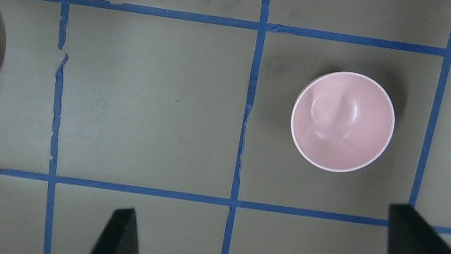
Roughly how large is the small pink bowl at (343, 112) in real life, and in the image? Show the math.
True size ≈ 11.8 cm
Opposite edges: (291, 122), (394, 122)
Size in pixels = 394 - 291 = 103 px
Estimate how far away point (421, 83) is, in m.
0.523
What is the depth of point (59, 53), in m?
0.520
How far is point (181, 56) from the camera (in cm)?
52.0
